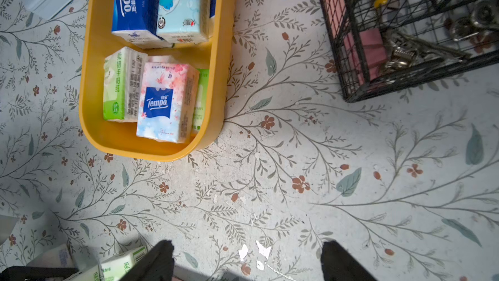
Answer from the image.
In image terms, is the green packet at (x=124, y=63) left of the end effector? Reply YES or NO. YES
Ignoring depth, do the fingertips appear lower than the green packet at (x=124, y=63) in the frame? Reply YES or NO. YES
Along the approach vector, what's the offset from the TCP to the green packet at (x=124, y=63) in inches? 5.9
